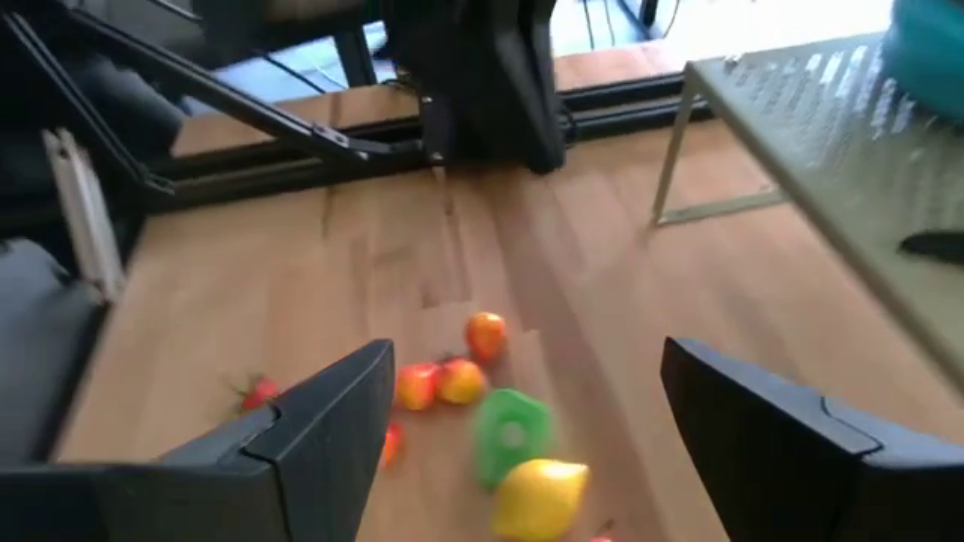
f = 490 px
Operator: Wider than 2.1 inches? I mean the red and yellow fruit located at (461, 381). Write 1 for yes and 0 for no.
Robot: 0
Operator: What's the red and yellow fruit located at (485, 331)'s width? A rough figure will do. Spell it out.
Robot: One inch.
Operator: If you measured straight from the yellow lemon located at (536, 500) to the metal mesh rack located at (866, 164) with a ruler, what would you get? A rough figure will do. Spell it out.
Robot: Ten inches.
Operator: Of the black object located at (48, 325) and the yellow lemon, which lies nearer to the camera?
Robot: The yellow lemon.
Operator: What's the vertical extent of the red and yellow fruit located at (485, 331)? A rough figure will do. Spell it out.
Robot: One inch.
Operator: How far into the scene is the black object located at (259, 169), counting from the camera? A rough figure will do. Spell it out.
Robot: Twenty inches.
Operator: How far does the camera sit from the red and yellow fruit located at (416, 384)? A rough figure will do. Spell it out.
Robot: Thirteen inches.
